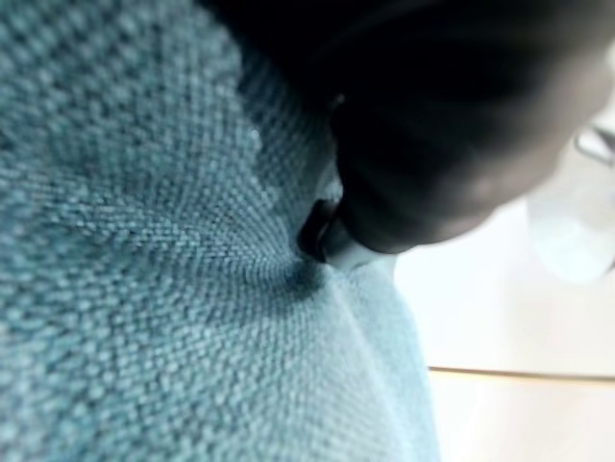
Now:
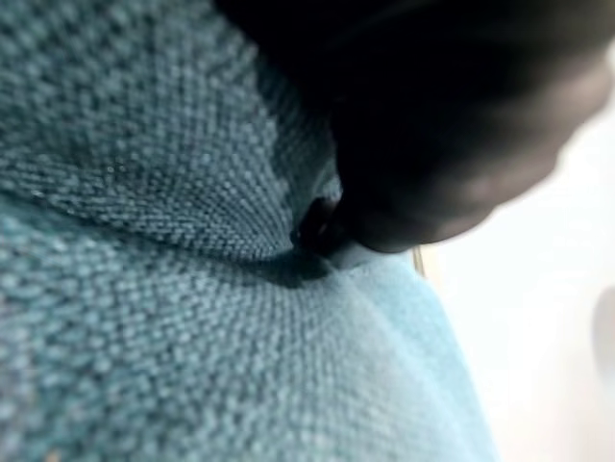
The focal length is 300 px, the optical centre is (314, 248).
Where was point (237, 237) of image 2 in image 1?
moved
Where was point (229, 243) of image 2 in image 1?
moved
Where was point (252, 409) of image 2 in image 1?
moved
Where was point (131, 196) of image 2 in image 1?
moved
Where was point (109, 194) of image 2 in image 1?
moved
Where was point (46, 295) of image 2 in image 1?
moved
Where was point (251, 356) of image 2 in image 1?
moved
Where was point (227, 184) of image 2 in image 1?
moved
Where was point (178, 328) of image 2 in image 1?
moved
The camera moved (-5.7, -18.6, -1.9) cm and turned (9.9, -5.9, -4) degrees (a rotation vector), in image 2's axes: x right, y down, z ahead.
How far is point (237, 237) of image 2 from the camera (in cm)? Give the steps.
Match in image 1: it moved, so can't triangulate
Depth by eye ≈ 7.5 cm
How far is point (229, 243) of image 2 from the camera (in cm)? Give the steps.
Match in image 1: it moved, so can't triangulate
Depth by eye ≈ 7.5 cm
